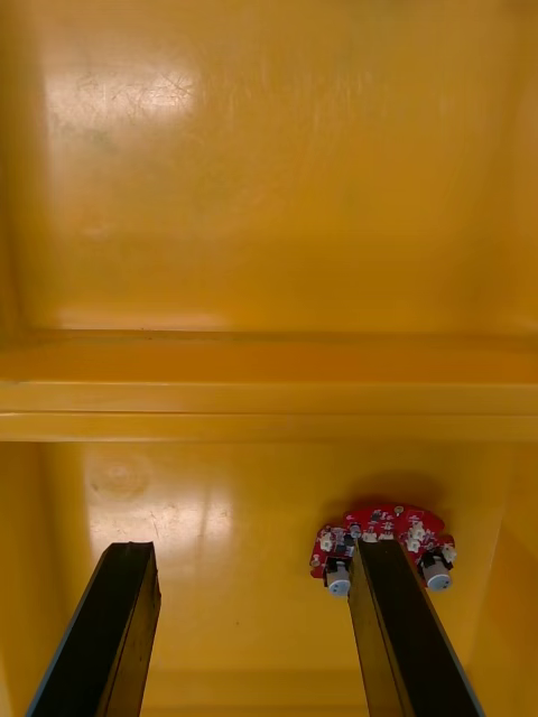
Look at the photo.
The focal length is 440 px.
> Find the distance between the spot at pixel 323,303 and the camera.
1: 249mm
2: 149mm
1
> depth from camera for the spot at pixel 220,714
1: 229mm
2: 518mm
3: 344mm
3
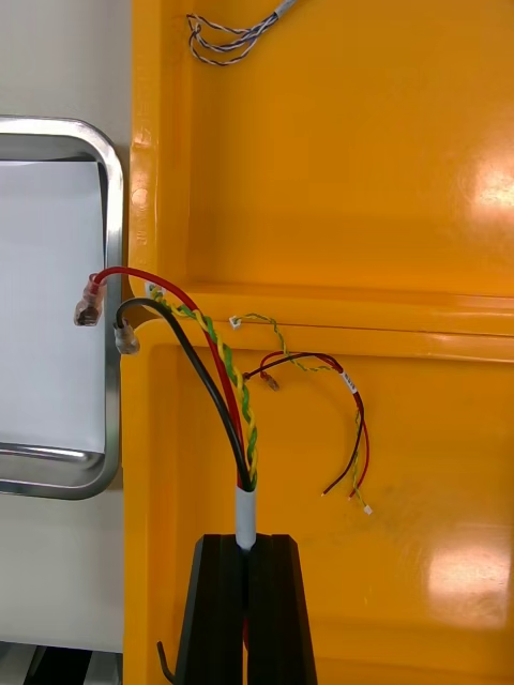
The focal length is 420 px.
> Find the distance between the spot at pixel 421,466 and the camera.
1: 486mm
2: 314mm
2
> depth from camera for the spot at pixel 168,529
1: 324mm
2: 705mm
1
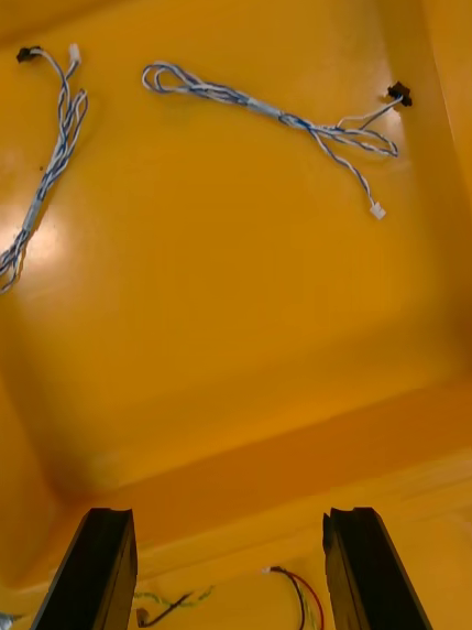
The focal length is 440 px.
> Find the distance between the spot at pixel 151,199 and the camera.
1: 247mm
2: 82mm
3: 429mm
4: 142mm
1
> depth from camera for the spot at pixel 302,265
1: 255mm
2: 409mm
1
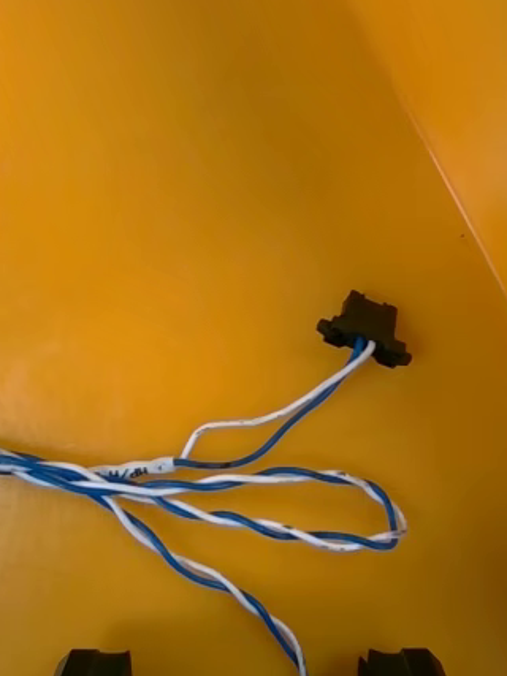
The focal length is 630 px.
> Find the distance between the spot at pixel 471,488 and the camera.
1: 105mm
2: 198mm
1
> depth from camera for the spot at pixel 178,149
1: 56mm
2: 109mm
2
